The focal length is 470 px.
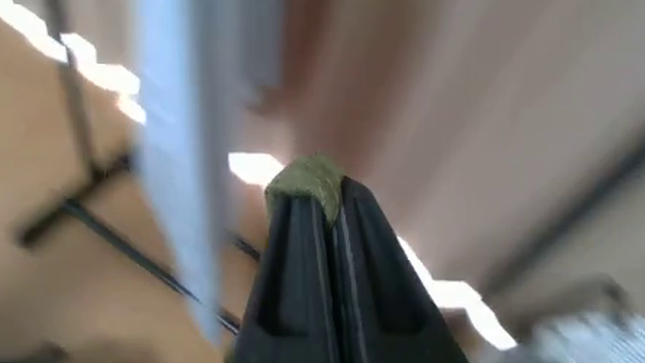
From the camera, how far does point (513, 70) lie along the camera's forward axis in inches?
25.51

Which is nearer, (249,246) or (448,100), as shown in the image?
(448,100)

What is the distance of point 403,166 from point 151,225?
51.6cm

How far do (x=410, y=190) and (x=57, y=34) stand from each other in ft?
2.716

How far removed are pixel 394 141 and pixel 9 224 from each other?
758 millimetres

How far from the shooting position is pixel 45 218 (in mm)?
910

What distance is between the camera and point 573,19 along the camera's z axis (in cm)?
58.2

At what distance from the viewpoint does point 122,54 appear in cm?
98.3

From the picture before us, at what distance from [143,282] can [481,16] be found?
72.1 centimetres

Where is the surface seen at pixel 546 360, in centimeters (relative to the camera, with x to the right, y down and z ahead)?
(30.6, 24.6, 65.4)

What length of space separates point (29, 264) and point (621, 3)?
99.6cm

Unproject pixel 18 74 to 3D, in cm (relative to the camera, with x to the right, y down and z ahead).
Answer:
(-73.8, -25.9, 111.5)

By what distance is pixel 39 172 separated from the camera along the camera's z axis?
0.973 metres

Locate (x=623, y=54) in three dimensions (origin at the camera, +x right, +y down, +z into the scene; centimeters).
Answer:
(34.8, -14.6, 58.2)

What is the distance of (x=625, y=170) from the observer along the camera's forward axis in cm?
66.2

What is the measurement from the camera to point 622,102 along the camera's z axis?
61.4cm

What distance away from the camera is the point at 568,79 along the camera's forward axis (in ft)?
2.048

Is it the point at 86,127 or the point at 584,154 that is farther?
the point at 86,127

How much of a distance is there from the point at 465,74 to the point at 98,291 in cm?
73.2

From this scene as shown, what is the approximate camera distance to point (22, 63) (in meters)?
1.139

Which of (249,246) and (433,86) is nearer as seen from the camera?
(433,86)
